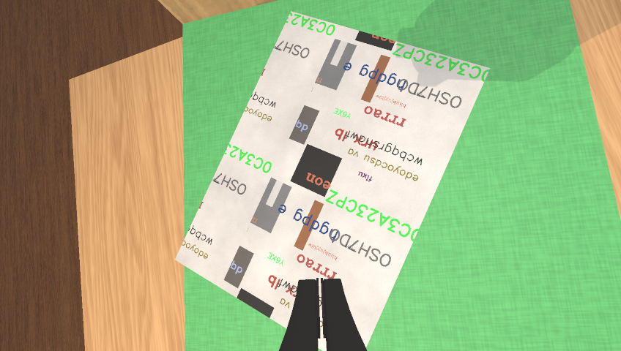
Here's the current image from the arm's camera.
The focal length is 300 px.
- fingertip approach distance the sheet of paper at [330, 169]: 20 centimeters
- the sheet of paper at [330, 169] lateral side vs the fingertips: Right
